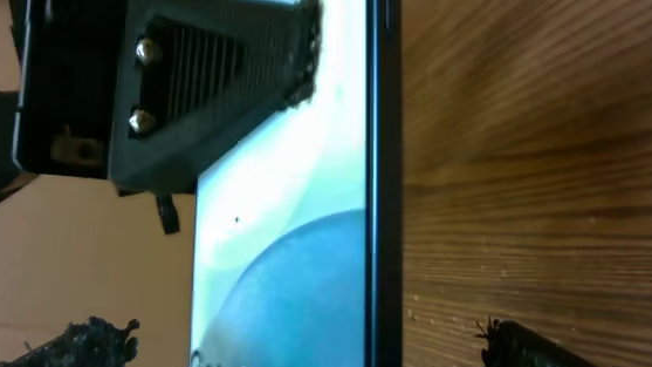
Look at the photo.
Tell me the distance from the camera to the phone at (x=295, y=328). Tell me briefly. Somewhere near 3in.
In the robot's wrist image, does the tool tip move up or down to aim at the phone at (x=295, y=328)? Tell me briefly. Should be up.
